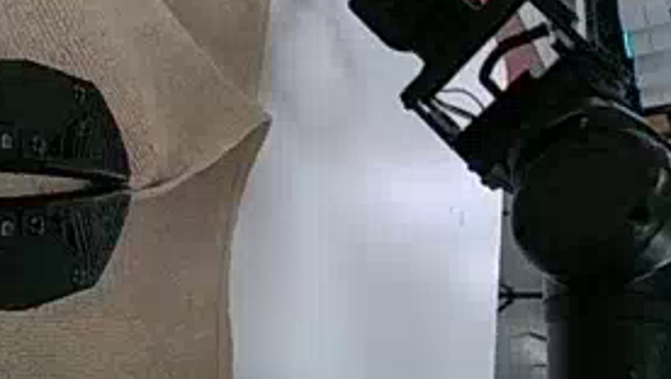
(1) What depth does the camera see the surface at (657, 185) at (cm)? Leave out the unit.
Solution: 23.5
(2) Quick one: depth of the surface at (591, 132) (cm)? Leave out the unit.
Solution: 27.0
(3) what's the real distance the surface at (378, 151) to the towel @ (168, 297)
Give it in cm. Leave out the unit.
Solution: 26.2
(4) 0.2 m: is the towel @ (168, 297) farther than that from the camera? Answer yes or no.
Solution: Yes.
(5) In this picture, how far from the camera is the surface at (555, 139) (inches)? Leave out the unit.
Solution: 11.3
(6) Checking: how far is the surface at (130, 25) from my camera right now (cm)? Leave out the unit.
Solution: 25.2
